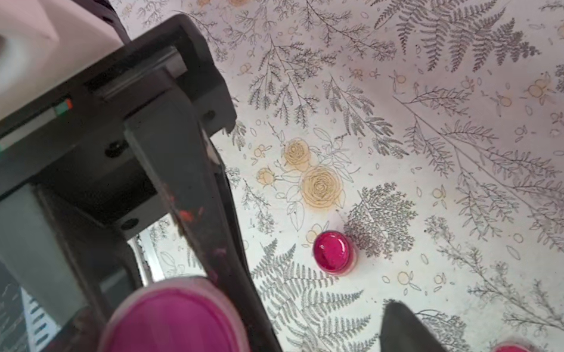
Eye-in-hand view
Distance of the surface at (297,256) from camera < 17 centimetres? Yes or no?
No
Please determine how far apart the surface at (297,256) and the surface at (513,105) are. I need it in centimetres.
Somewhere around 23 centimetres.
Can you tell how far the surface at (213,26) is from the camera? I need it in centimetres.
Looks like 49 centimetres.
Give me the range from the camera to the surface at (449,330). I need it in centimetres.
Approximately 34 centimetres.
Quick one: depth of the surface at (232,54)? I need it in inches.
The depth is 19 inches.
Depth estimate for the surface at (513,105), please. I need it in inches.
14 inches.
